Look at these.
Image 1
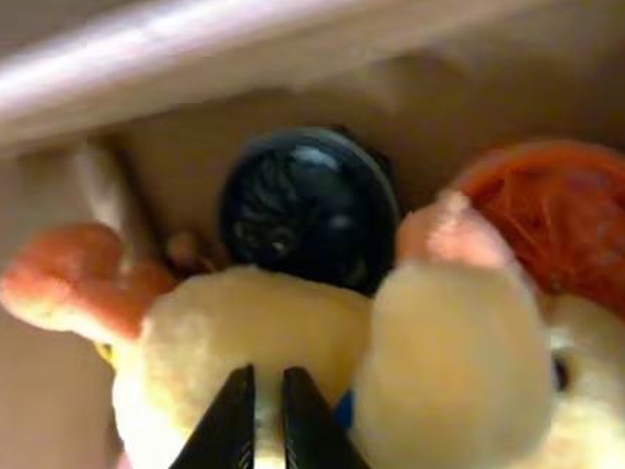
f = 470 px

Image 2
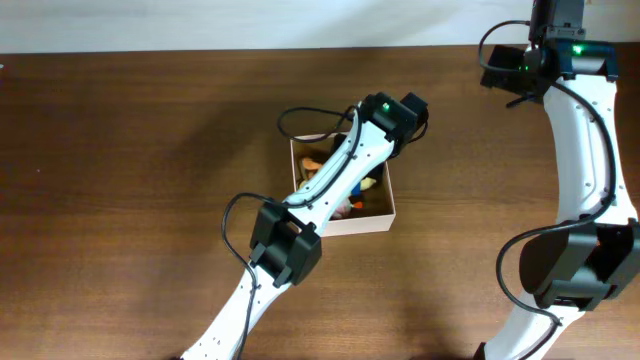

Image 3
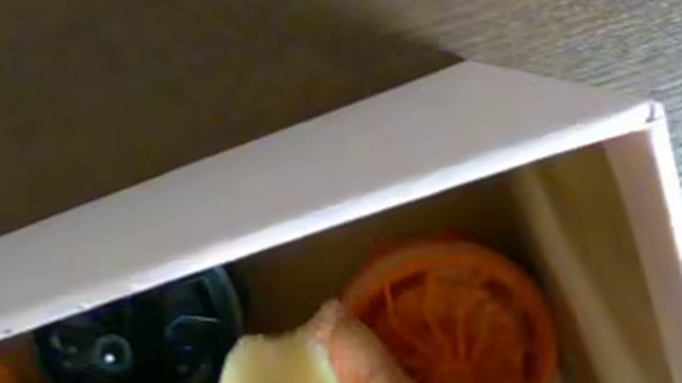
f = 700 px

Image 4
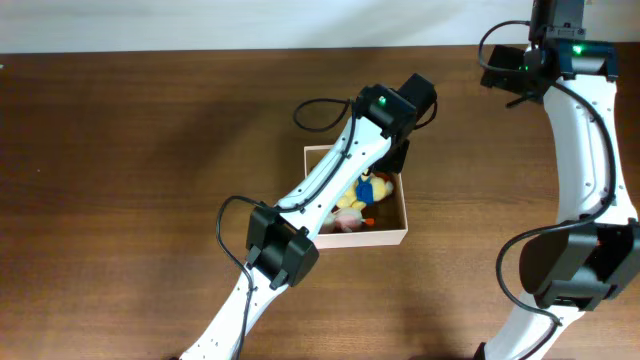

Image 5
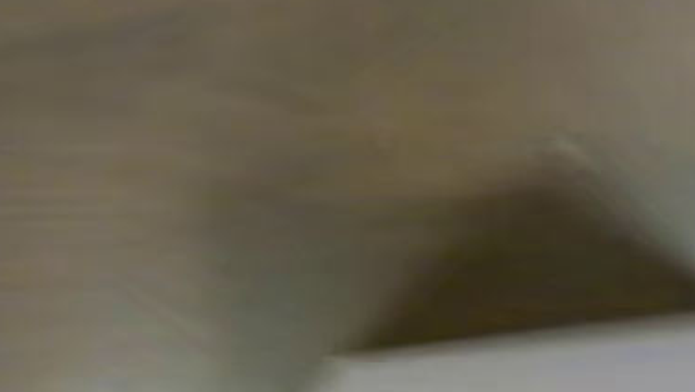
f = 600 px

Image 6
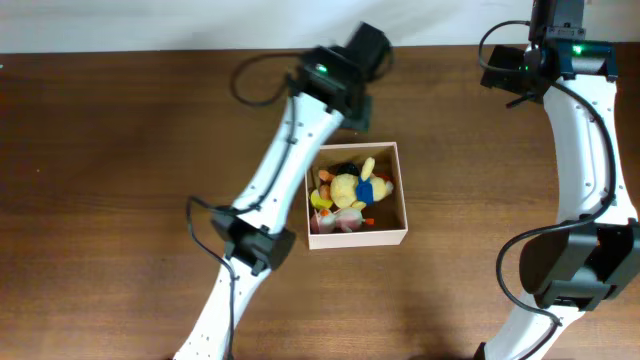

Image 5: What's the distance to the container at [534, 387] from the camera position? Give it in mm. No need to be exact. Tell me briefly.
About 211 millimetres.
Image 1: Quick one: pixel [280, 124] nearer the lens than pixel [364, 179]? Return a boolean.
False
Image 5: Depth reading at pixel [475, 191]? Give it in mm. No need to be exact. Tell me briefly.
271 millimetres from the camera.
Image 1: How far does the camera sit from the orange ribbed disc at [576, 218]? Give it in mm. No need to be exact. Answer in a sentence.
Its depth is about 111 millimetres.
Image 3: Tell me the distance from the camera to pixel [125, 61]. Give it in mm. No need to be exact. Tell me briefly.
Estimated at 171 millimetres.
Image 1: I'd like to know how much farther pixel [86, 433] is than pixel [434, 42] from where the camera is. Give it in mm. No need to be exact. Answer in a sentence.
Pixel [86, 433] is farther by 41 millimetres.
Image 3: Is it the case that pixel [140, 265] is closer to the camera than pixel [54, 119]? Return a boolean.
True
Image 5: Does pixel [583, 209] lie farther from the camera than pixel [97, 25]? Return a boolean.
False
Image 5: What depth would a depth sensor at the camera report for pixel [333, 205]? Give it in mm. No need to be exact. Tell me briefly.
Looks like 281 millimetres.
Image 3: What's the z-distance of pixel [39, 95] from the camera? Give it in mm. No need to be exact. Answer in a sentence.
The depth is 173 millimetres.
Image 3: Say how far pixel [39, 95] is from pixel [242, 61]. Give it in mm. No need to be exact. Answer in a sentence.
I get 52 millimetres.
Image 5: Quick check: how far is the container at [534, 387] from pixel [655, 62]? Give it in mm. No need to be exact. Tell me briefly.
Just about 150 millimetres.
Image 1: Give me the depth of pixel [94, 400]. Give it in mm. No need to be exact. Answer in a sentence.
It's roughly 173 millimetres from the lens.
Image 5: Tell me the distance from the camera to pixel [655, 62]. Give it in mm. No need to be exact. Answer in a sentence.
It's roughly 259 millimetres from the lens.
